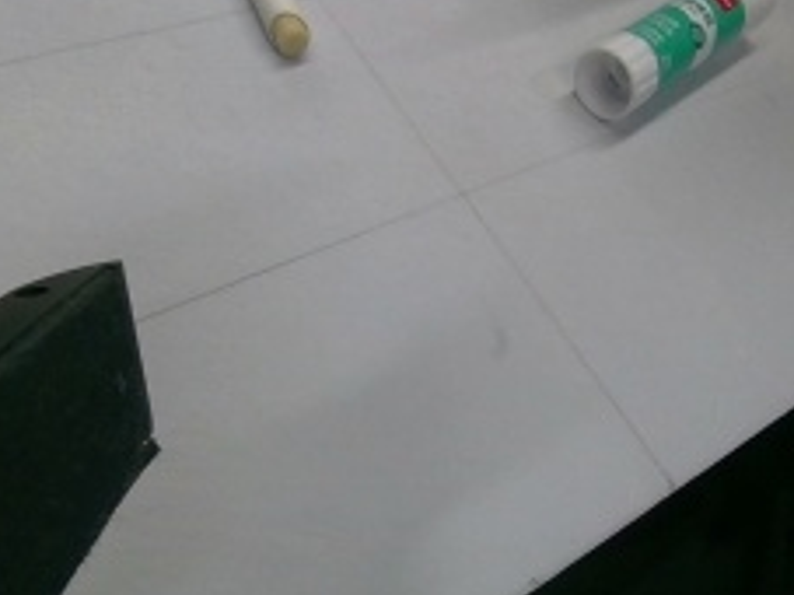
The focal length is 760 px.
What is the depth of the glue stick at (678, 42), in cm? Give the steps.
Physical size ≈ 2.4 cm
Edges: (658, 8), (694, 68)
Size in pixels = sqrt((694 - 658)^2 + (68 - 8)^2) = 70 px
Depth = focal length * physical size / size in pixels = 760 * 2.4 / 70 = 26.1 cm
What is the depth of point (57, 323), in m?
0.07
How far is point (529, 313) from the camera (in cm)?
22.1
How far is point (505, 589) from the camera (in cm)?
18.4
